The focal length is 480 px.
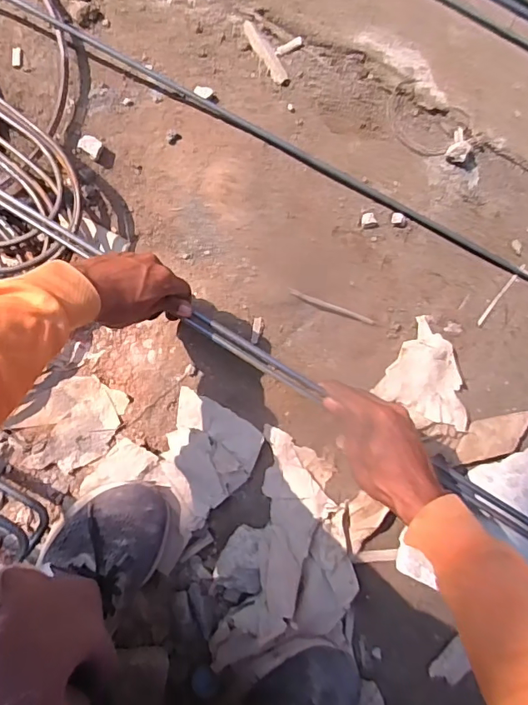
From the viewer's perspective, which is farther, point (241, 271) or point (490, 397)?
point (490, 397)

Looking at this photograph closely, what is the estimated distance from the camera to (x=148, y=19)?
62.0 cm

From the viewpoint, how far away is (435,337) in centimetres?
62.9

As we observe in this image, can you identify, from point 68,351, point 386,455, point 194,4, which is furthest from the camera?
point 194,4

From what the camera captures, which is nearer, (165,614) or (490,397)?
(165,614)

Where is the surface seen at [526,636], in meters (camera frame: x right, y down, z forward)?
(0.186, 0.203, 0.373)

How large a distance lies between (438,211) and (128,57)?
45.6 centimetres

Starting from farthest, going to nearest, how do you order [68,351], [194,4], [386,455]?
[194,4] > [68,351] > [386,455]

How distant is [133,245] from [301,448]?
0.321m

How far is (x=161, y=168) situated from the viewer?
0.590m

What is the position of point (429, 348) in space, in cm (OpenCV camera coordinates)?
(20.2, -0.6, 62.6)

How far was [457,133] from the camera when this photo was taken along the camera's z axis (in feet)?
2.186

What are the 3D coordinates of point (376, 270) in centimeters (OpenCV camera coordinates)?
(14.0, -10.6, 63.6)

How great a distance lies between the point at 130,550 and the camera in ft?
1.638

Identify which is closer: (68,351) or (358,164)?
(68,351)

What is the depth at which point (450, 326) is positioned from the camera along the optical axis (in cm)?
64.6

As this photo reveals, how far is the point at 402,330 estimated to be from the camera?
0.631 metres

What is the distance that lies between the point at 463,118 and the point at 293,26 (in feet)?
0.837

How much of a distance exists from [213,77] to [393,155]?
25.9 cm

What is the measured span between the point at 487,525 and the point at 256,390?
0.294 metres

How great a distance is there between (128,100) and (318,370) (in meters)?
0.423

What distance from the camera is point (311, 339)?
2.012ft

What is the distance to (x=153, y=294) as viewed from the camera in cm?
44.2
